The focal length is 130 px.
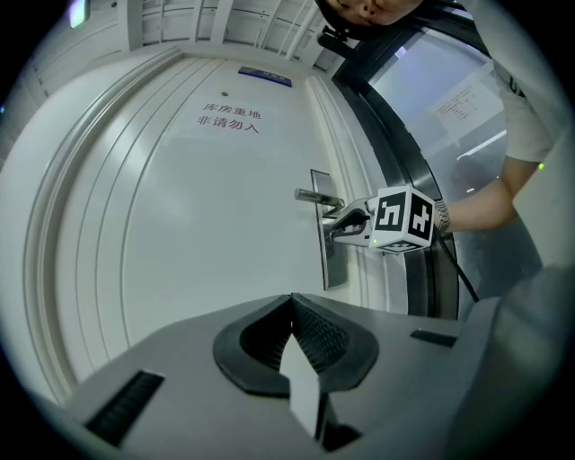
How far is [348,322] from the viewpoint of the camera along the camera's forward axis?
0.201ft

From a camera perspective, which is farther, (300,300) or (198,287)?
(198,287)

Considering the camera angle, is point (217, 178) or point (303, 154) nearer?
point (217, 178)

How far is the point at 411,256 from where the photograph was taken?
15.76 inches

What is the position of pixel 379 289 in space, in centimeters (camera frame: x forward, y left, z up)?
(30.6, -24.4, -16.5)

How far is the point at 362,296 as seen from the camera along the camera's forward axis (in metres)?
0.298

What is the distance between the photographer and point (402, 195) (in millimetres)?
136

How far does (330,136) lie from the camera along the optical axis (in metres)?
0.435

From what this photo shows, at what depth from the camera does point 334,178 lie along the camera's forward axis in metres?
0.407

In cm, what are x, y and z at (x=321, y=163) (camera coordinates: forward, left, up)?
(40.8, -10.5, 20.9)

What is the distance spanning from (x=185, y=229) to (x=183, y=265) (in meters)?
0.069

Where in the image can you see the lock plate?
(331,257)

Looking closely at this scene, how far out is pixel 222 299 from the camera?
0.220m

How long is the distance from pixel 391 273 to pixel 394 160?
1.626ft

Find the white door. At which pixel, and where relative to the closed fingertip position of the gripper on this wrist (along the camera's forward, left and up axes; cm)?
(207, 224), offset (13.5, 16.8, 6.2)

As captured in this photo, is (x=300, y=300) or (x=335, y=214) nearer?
(x=300, y=300)

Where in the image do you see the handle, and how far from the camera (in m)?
(315, 195), 0.273 m

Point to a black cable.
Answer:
(458, 269)

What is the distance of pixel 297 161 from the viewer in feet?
1.226

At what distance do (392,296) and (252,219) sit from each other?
47.0 centimetres

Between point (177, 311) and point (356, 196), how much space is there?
0.510m
